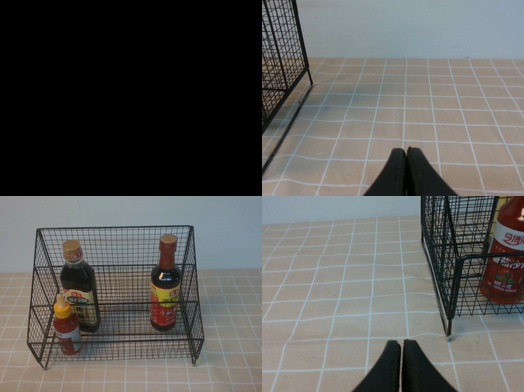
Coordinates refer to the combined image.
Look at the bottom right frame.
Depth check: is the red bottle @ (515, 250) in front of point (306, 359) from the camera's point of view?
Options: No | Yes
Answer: Yes
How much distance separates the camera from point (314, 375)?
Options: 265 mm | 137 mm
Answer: 265 mm
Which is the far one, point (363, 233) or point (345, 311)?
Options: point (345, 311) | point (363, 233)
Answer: point (363, 233)
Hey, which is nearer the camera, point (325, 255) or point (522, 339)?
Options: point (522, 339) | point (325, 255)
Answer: point (522, 339)
